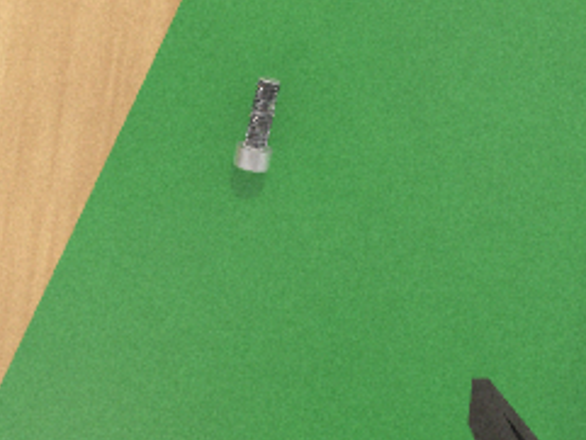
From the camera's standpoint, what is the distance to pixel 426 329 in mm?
209

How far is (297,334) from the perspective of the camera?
20.8cm

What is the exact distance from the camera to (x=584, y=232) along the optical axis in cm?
20.0

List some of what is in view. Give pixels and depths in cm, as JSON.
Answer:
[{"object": "bolt", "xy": [258, 130], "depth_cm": 17.8}]

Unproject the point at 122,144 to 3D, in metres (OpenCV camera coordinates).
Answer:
(-0.044, -0.019, 0.185)

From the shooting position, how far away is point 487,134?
18.9cm

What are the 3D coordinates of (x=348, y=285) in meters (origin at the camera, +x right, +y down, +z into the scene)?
(0.015, 0.017, 0.203)

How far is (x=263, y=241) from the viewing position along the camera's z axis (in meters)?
0.197

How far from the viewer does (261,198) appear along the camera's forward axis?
7.58 inches

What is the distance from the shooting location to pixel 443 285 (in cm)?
20.4

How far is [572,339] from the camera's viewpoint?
0.211m
